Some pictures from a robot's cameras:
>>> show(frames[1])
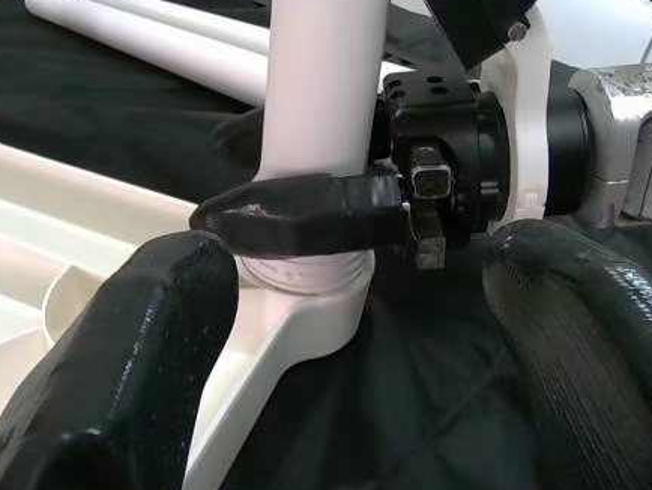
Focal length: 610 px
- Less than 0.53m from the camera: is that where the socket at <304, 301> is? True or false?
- True.
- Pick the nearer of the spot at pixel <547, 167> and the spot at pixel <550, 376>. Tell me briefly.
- Looks like the spot at pixel <550, 376>.
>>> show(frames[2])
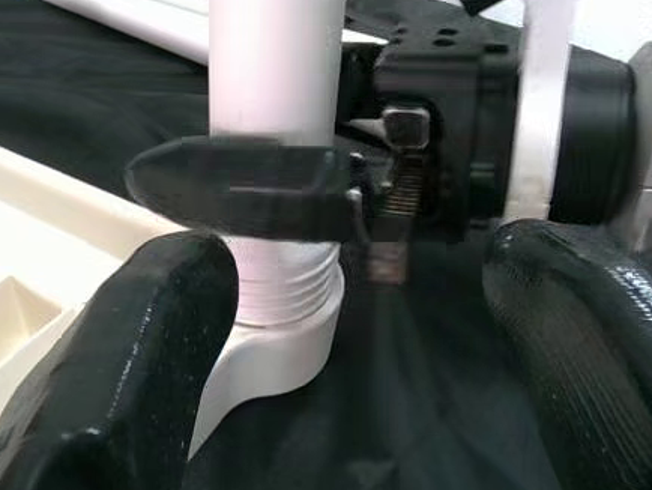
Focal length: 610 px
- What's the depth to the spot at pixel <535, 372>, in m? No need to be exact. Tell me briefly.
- 0.08m, roughly.
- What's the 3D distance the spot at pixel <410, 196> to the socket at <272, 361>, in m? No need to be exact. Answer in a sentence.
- It comes to 0.09m.
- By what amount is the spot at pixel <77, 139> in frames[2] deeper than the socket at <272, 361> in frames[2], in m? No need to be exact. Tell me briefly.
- Just about 0.14m.
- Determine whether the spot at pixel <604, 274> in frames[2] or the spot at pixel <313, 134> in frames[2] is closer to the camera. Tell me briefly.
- The spot at pixel <604, 274> in frames[2], I think.
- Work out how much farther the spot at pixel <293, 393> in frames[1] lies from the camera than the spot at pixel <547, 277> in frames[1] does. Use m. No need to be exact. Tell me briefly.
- Approximately 0.17m.
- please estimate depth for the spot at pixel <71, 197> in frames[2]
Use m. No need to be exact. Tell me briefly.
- Somewhere near 0.23m.
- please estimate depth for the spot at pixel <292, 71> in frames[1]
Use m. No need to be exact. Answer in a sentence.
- The camera is 0.19m from the spot at pixel <292, 71> in frames[1].
